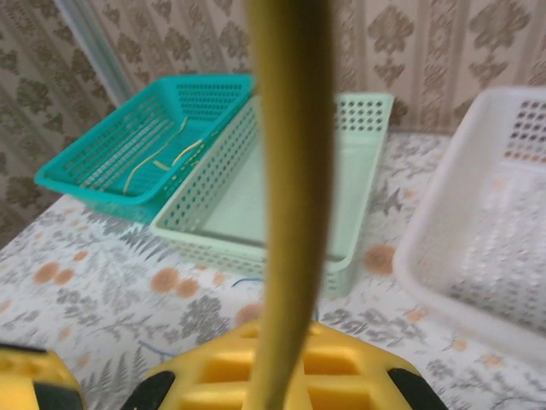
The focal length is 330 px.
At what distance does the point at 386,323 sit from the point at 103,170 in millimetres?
552

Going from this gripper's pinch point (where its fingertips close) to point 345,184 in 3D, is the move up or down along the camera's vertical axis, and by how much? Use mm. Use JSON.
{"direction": "up", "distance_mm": 66}

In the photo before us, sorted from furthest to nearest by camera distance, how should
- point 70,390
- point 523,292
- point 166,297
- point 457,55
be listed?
point 457,55, point 166,297, point 523,292, point 70,390

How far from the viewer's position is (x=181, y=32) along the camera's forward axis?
0.66 meters

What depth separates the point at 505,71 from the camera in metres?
0.48

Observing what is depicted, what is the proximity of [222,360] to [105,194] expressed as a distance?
17.38 inches

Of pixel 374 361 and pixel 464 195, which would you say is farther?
pixel 464 195

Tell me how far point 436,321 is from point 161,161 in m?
0.56

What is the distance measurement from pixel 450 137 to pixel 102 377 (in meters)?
0.61

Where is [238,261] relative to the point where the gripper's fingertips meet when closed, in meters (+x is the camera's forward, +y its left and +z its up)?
(0.311, 0.046, -0.033)

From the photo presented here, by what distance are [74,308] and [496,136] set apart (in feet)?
2.05

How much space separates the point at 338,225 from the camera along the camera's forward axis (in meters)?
0.46

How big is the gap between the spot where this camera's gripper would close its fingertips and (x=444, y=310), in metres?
0.21

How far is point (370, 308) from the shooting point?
371 millimetres

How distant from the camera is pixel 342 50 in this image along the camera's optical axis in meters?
0.56

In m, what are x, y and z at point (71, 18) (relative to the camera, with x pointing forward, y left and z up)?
(0.700, 0.434, 0.396)

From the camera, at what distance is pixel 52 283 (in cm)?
50.1

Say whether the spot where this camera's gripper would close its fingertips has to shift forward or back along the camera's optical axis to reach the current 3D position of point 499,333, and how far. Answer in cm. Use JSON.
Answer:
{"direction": "forward", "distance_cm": 13.7}

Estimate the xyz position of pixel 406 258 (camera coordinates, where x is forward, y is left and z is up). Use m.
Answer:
(0.287, -0.113, -0.046)

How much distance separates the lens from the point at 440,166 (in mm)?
354

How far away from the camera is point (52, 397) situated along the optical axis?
15.3cm

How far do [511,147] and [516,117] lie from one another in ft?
0.14

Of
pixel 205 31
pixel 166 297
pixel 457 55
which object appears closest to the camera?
pixel 166 297

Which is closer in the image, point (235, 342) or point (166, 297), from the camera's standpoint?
point (235, 342)

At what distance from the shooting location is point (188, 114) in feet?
2.44

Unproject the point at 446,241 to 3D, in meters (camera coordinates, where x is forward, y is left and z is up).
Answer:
(0.376, -0.194, -0.041)

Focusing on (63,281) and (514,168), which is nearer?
(514,168)
